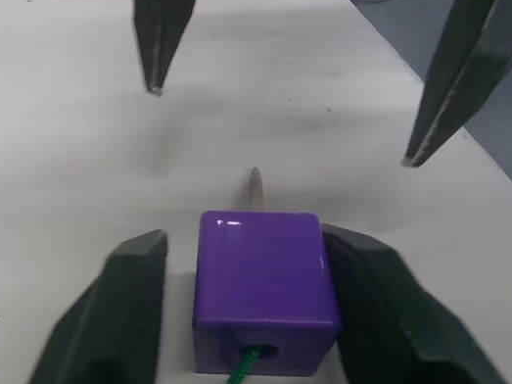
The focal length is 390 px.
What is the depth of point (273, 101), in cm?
16.9
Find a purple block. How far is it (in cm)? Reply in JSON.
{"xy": [261, 284], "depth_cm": 7.9}
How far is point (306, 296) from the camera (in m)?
0.077
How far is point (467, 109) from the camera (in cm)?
8.7
